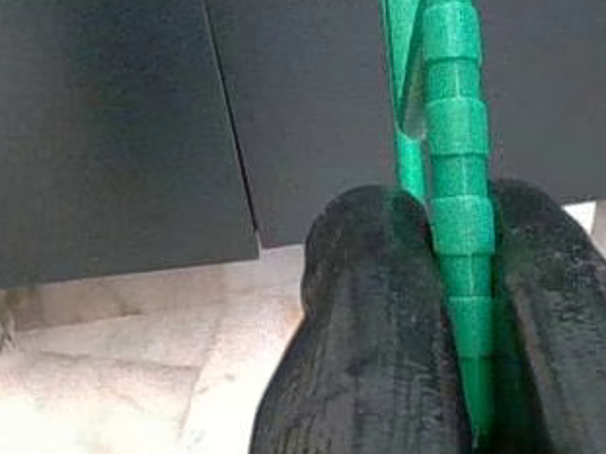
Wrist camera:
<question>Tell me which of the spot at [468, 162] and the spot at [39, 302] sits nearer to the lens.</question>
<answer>Going with the spot at [468, 162].</answer>
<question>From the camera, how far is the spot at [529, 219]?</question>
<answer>I'd estimate 7.7cm.</answer>
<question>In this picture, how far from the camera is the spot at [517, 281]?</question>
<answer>It's about 7.0cm away.</answer>
